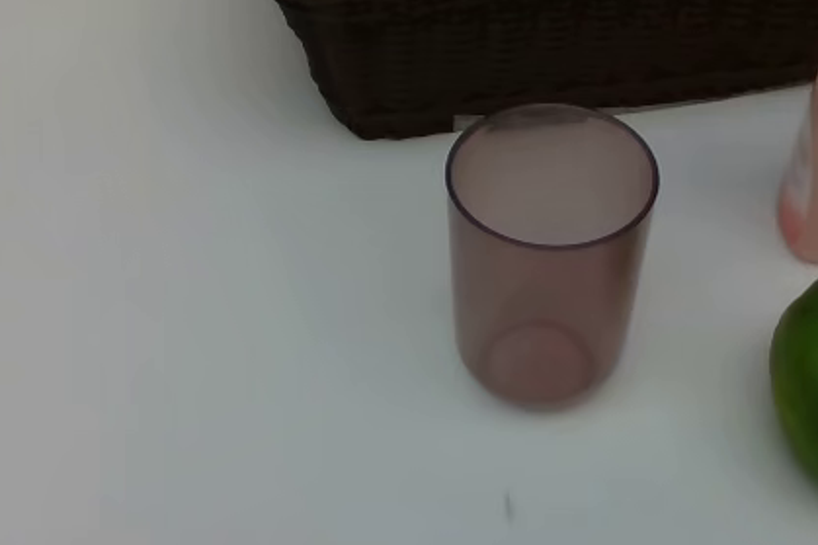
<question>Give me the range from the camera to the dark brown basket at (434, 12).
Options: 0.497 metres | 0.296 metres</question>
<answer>0.497 metres</answer>
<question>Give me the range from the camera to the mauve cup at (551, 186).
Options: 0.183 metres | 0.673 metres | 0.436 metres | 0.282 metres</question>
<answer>0.436 metres</answer>
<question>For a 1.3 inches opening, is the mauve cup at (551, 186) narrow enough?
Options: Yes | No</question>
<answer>No</answer>
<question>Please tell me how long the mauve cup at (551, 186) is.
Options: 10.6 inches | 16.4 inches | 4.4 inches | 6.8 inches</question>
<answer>4.4 inches</answer>
